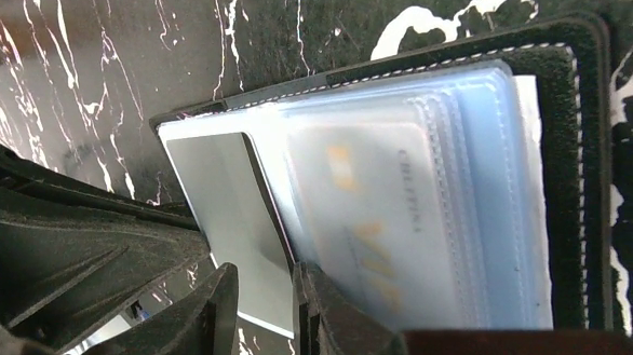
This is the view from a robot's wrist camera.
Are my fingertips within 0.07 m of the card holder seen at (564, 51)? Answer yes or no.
No.
